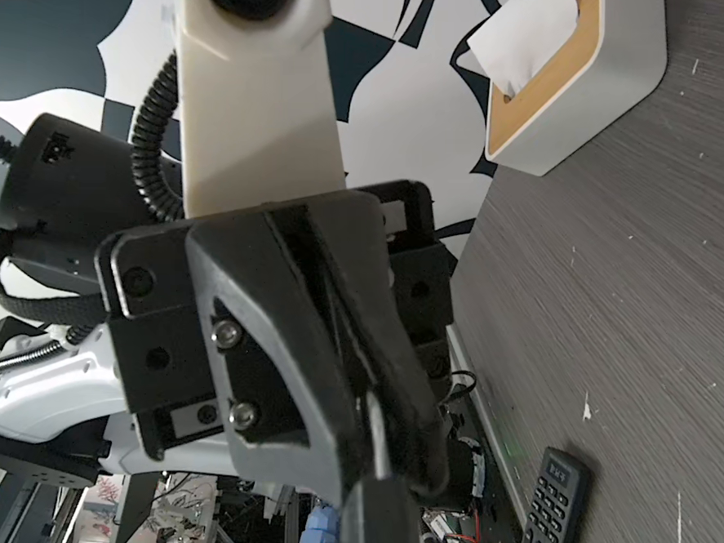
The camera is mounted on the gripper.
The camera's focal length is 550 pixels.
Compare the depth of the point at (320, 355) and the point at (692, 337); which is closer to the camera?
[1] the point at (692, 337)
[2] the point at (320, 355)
[2] the point at (320, 355)
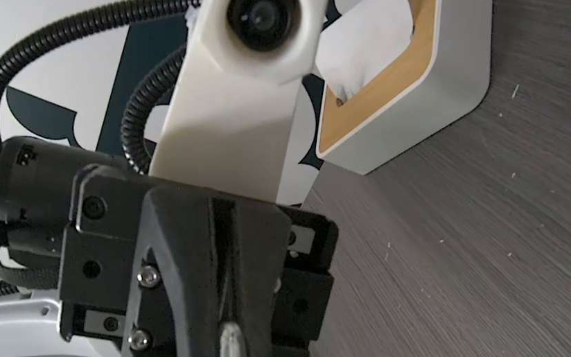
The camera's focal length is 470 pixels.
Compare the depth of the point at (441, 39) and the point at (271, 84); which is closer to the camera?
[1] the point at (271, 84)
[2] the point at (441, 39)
[1] the point at (271, 84)
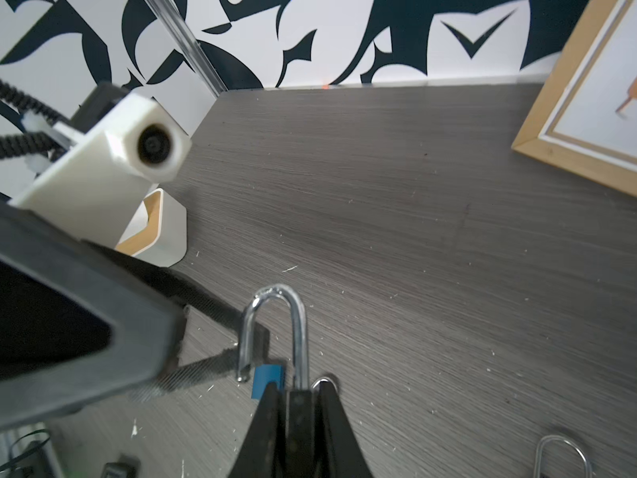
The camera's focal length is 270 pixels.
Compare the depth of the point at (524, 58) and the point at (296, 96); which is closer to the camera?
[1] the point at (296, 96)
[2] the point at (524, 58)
[2] the point at (524, 58)
